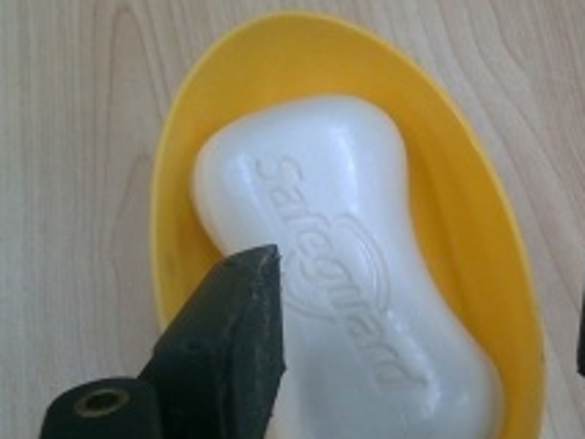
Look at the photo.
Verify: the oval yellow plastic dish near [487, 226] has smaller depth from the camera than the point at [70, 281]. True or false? True
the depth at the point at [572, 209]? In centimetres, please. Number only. 17.7
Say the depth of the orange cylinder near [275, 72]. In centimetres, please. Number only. Can't see any orange cylinder
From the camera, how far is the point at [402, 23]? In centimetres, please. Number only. 20.8
